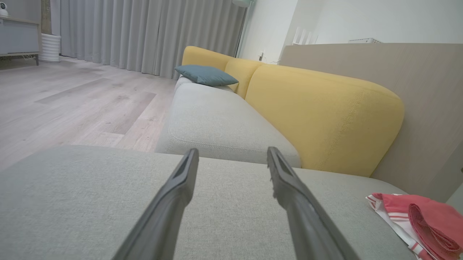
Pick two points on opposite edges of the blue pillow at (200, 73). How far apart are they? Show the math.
Physical size ≈ 64.6 cm
Endpoints: (174, 68), (238, 82)
Apparent size = √((238 − 174)² + (82 − 68)²) = 66 px
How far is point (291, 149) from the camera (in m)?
0.74
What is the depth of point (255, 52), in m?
2.46
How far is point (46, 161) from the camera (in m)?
0.31
